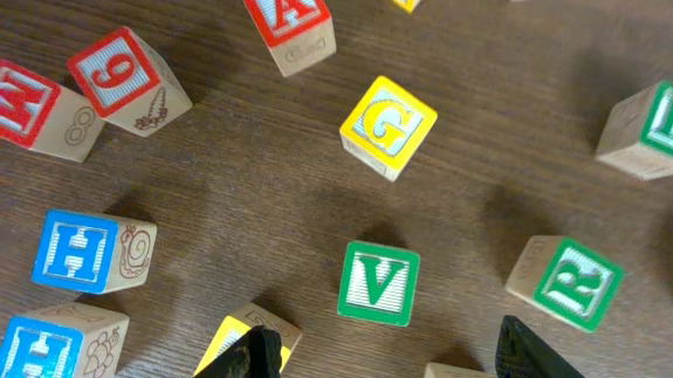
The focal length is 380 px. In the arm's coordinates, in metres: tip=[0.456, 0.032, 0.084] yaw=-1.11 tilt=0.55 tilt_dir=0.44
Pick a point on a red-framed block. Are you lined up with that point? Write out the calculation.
Red-framed block: at (50, 123)
Going straight down, the gripper lands at: (370, 308)
Error right in the picture ≈ -0.136 m
Error up in the picture ≈ 0.075 m
Picture right, in the arm's axes = (cos(yaw), sin(yaw)) = (cos(-1.11), sin(-1.11)) = (0.445, -0.896)
Picture up, in the arm's axes = (-sin(yaw), cos(yaw)) = (0.896, 0.445)
Move = error right · picture right + error up · picture up = -0.136 · (0.445, -0.896) + 0.075 · (0.896, 0.445) = (0.007, 0.155) m
Target = tip + move = (0.456, 0.032) + (0.007, 0.155) = (0.463, 0.187) m
Length of the move = √(0.007² + 0.155²) = 0.155 m
Lined up (within 0.02 m)? 0.155 ≥ 0.02, so no
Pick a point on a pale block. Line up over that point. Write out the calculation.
Pale block: at (123, 75)
Going straight down, the gripper lands at: (370, 308)
Error right in the picture ≈ -0.105 m
Error up in the picture ≈ 0.096 m
Picture right, in the arm's axes = (cos(yaw), sin(yaw)) = (cos(-1.11), sin(-1.11)) = (0.445, -0.896)
Picture up, in the arm's axes = (-sin(yaw), cos(yaw)) = (0.896, 0.445)
Move = error right · picture right + error up · picture up = -0.105 · (0.445, -0.896) + 0.096 · (0.896, 0.445) = (0.039, 0.137) m
Target = tip + move = (0.456, 0.032) + (0.039, 0.137) = (0.495, 0.169) m
Length of the move = √(0.039² + 0.137²) = 0.142 m
Lined up to begin with (within 0.02 m)? 0.142 ≥ 0.02, so no
